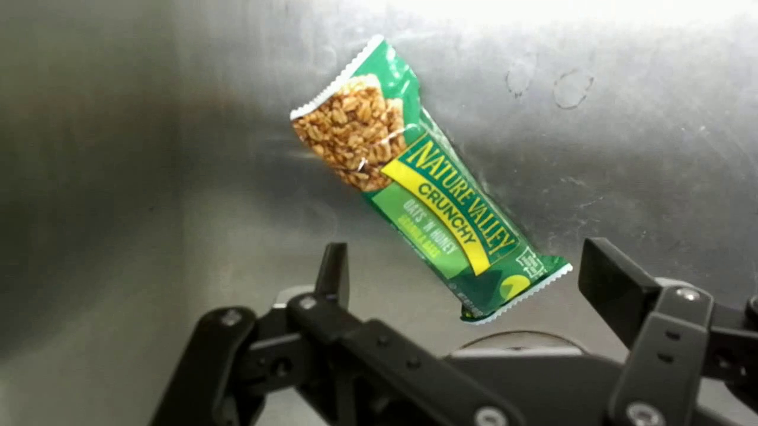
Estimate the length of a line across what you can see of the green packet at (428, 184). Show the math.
Real size ≈ 12.9 cm
Edge pixels: (334, 80), (528, 295)
Apparent size = √((528 - 334)² + (295 - 80)²) = 290 px
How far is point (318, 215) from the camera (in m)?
0.202
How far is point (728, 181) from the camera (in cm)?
20.5
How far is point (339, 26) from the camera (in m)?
0.172
